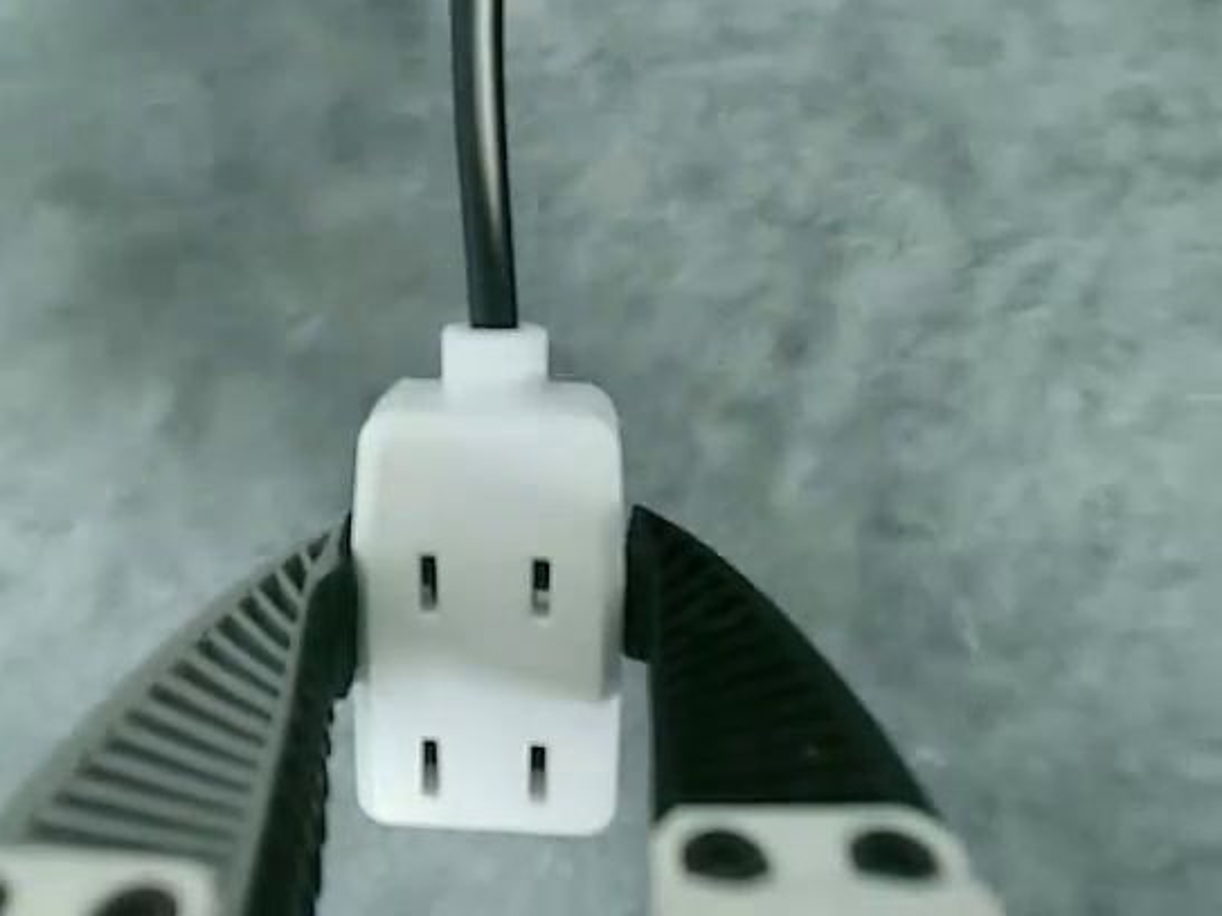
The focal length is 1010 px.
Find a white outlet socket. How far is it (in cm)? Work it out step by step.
Pixel: (484, 514)
Edges: (489, 329), (489, 829)
Size in pixels = 829 - 329 = 500 px
Real size ~ 5.9 cm
Depth = focal length * real size / size in pixels = 1010 * 5.9 / 500 = 11.9 cm
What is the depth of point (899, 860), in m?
0.073
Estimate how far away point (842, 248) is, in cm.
13.6
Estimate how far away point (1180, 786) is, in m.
0.150
